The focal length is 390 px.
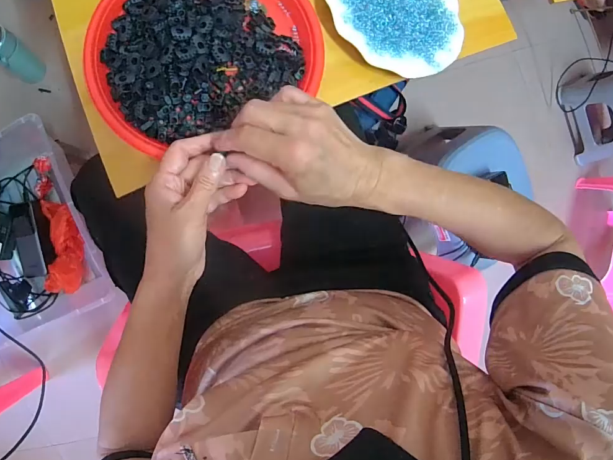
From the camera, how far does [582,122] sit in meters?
1.133

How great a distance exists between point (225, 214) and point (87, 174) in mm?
430

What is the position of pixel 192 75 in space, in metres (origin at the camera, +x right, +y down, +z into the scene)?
(-0.107, -0.147, 0.334)

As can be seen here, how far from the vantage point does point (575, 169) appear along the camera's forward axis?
4.201 ft

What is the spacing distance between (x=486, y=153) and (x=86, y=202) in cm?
73.0

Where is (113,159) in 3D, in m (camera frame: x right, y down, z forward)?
(-0.191, -0.067, 0.344)

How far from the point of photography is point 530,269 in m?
0.302

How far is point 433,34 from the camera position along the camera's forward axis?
1.314ft

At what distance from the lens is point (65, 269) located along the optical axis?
537 millimetres

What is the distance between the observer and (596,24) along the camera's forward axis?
118.7 cm

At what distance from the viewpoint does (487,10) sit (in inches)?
18.21

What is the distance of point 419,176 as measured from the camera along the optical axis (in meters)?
0.311

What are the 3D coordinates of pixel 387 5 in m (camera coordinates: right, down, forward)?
(0.101, -0.254, 0.383)

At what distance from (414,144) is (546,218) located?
0.669 metres

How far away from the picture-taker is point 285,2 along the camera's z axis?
36.3cm
